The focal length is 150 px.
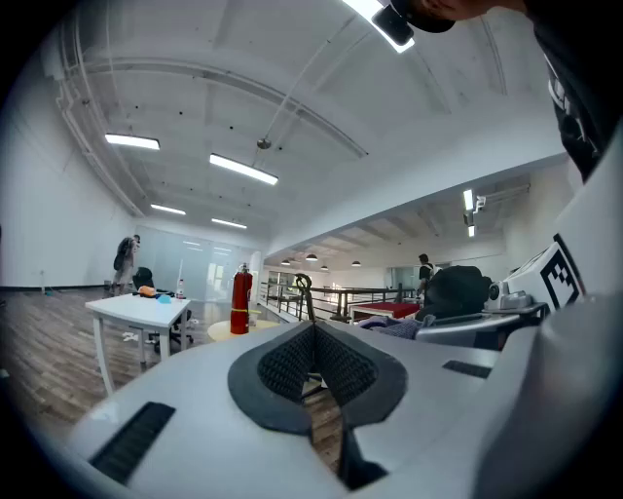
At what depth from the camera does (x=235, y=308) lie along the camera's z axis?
88.6cm

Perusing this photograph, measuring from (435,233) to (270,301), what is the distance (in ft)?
25.572

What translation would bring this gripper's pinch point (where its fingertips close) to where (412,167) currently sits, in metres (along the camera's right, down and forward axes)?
(1.433, -1.239, 1.618)

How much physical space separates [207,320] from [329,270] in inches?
193.37

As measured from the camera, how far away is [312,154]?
113.34 inches

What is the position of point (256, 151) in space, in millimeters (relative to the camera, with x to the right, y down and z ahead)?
(-1260, -2184, 2825)

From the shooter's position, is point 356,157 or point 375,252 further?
point 375,252

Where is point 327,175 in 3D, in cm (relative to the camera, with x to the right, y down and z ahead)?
(37.1, -182.6, 344.0)

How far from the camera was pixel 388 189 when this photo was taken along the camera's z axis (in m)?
2.034

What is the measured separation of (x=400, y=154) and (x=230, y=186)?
182.30 inches

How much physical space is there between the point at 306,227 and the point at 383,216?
2.118 meters

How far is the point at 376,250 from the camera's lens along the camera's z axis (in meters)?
6.658

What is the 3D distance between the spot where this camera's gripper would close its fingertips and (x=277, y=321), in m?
4.253

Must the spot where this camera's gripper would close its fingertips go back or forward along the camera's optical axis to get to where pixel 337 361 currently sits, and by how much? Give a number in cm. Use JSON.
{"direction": "back", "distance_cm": 2.6}

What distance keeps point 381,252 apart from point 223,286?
7.089m

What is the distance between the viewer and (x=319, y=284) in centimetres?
613.0

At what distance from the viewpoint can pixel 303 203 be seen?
14.005 ft

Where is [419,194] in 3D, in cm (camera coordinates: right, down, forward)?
(140.4, -72.0, 162.9)

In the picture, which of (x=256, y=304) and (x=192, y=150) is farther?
(x=256, y=304)

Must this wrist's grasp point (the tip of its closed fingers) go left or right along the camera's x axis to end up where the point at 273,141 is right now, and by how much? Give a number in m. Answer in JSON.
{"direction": "left", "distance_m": 0.822}

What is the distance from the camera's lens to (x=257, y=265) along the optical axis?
6.300 meters

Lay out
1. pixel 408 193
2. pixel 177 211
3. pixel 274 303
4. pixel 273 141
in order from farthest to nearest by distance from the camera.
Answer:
pixel 274 303 → pixel 177 211 → pixel 273 141 → pixel 408 193

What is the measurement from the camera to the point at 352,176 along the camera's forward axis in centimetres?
271.7

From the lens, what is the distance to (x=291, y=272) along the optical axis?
6.337 metres

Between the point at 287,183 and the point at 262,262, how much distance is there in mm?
3812

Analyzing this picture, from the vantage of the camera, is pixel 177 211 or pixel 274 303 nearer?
pixel 177 211

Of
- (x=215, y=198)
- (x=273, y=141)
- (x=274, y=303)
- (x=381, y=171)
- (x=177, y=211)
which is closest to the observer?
(x=381, y=171)
